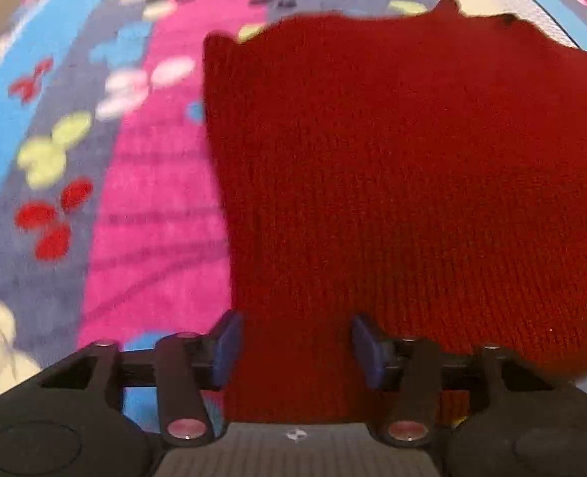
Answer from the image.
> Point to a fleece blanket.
(150, 215)
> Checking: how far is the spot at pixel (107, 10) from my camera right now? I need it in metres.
0.343 m
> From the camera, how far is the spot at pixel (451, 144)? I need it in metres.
0.209 m
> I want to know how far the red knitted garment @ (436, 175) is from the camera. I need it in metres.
0.198 m
